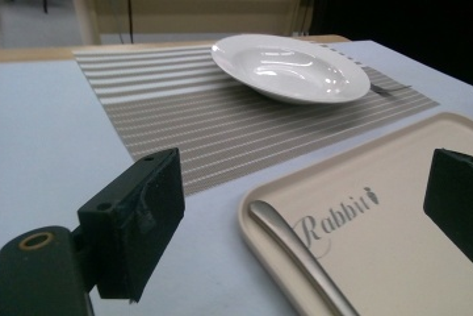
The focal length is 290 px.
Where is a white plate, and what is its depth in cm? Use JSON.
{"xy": [292, 69], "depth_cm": 43.8}
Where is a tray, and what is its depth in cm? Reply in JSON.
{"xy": [401, 271], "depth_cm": 19.8}
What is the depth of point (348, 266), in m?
0.193
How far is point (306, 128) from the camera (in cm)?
32.6
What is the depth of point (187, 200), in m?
0.214
